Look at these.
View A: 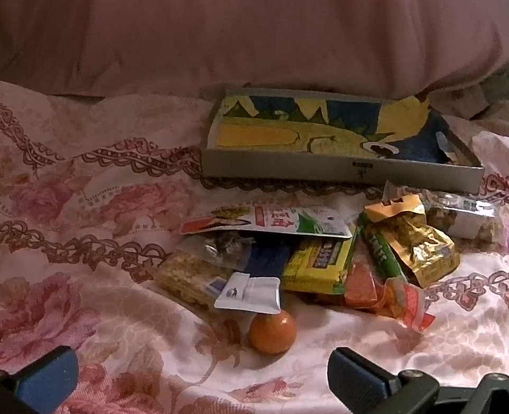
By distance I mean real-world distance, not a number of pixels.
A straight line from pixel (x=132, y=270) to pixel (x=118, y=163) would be 180 millimeters long.
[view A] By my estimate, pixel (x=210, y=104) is 631 millimeters from the camera.
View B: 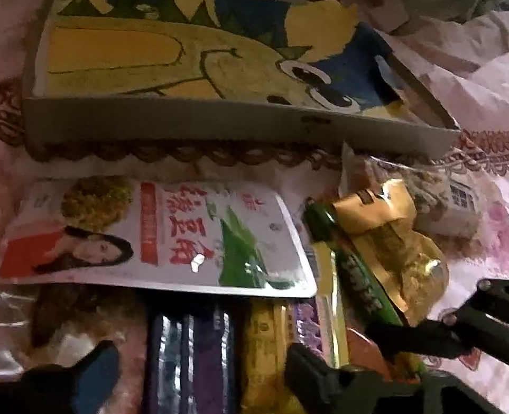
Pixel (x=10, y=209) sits 189 millimeters from the camera.
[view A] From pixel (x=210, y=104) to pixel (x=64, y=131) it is 239 millimeters.
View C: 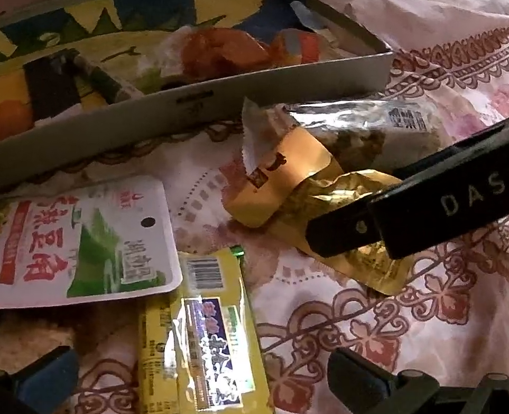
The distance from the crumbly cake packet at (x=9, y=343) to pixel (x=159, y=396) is 72 millimeters.
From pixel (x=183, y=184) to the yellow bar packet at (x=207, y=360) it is 109 millimeters.
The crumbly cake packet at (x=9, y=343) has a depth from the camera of 136 millimeters.
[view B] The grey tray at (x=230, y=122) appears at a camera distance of 241 millimeters.
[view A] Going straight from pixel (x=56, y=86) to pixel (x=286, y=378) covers 789 millimeters.
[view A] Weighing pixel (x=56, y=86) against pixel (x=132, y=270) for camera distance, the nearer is pixel (x=132, y=270).
